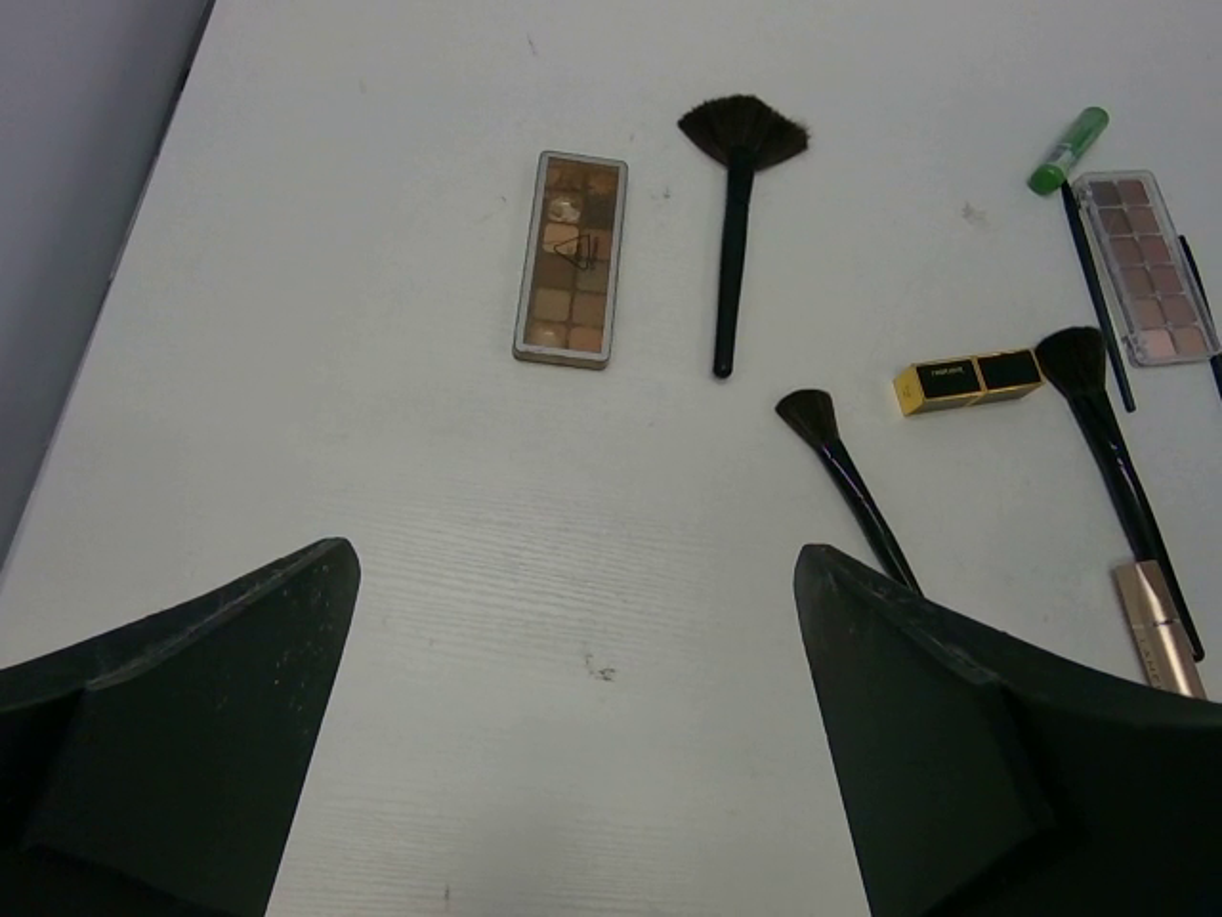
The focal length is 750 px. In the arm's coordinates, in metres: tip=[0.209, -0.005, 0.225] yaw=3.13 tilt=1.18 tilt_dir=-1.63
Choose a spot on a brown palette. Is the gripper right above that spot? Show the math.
Brown palette: pixel (566, 306)
Going straight down, the gripper lands at: (543, 641)
Error right in the image ≈ 0.007 m
Error up in the image ≈ 0.176 m
Image right, in the arm's axes = (cos(yaw), sin(yaw)) = (cos(3.13), sin(3.13)) = (-1.000, 0.012)
Image up, in the arm's axes = (-sin(yaw), cos(yaw)) = (-0.012, -1.000)
Move = error right × image right + error up × image up = 0.007 × (-1.000, 0.012) + 0.176 × (-0.012, -1.000) = (-0.009, -0.176) m
Goal = tip + move = (0.209, -0.005) + (-0.009, -0.176) = (0.200, -0.181) m
Distance to move = √((-0.009)² + (-0.176)²) = 0.176 m
Lined up (within 0.02 m)? 0.176 ≥ 0.02, so no
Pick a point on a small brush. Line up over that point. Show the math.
Small brush: pixel (739, 132)
Going straight down, the gripper lands at: (543, 641)
Error right in the image ≈ 0.109 m
Error up in the image ≈ 0.298 m
Image right, in the arm's axes = (cos(yaw), sin(yaw)) = (cos(3.13), sin(3.13)) = (-1.000, 0.012)
Image up, in the arm's axes = (-sin(yaw), cos(yaw)) = (-0.012, -1.000)
Move = error right × image right + error up × image up = 0.109 × (-1.000, 0.012) + 0.298 × (-0.012, -1.000) = (-0.113, -0.297) m
Goal = tip + move = (0.209, -0.005) + (-0.113, -0.297) = (0.096, -0.302) m
Distance to move = √((-0.113)² + (-0.297)²) = 0.318 m
Lined up to begin with (within 0.02 m)? 0.318 ≥ 0.02, so no
